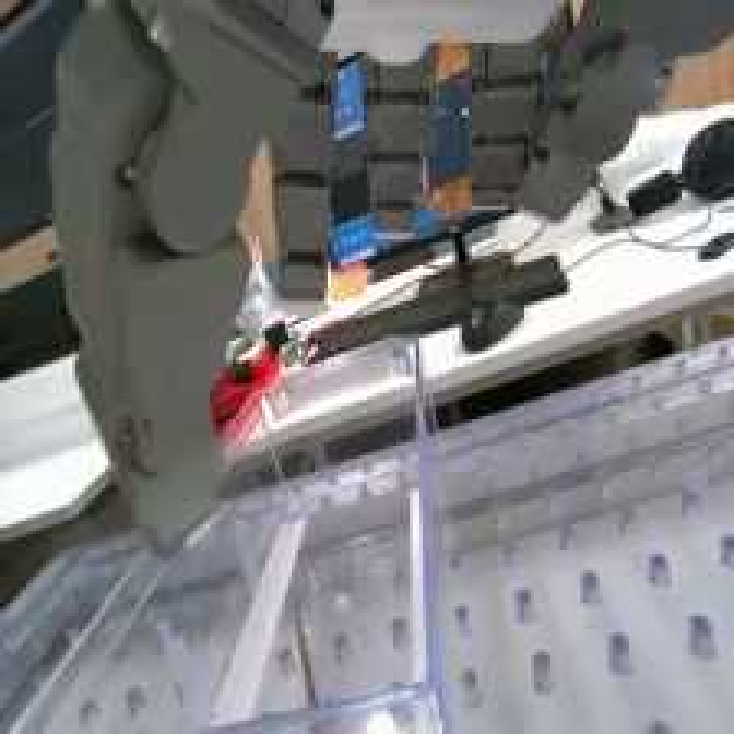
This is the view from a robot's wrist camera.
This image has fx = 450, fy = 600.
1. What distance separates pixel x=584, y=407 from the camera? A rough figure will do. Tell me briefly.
Maybe 11 inches.
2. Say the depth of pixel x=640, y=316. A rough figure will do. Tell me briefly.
That's 22 inches.
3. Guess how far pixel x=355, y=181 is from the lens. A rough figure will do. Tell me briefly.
Looks like 38 inches.
